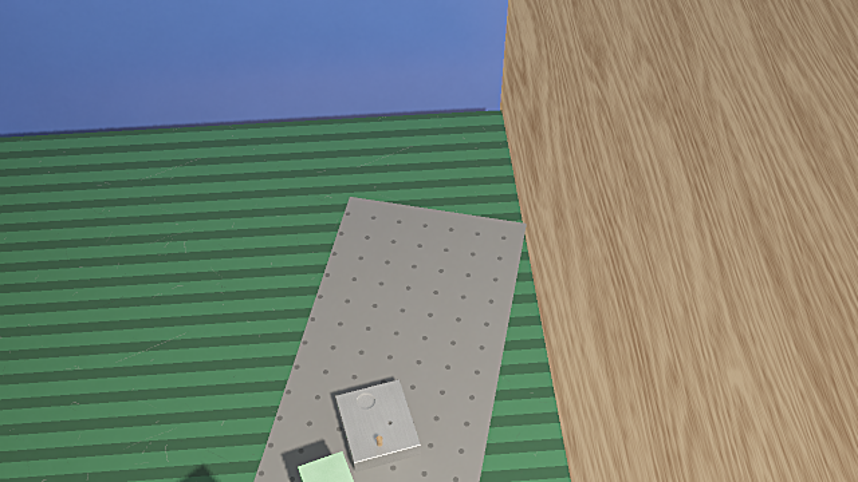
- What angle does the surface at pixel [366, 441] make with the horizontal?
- 0°.
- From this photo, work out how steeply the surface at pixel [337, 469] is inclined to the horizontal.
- 0°.
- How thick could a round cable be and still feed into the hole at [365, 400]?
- 0.7 inches.
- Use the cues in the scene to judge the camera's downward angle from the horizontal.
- 51°.
